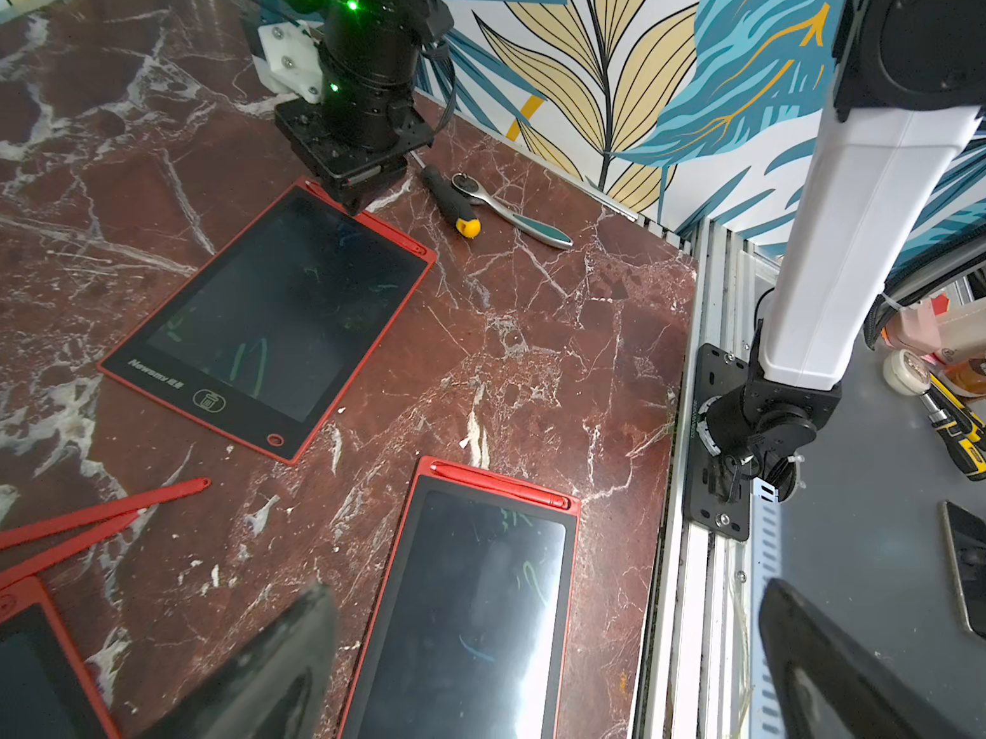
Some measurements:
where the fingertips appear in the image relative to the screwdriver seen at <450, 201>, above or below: below
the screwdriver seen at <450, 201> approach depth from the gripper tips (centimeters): 40.3
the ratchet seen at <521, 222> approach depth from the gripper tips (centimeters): 43.5
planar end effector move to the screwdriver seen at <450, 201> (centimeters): left by 10.0 and up by 2.2
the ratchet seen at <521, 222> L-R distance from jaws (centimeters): left by 2.9
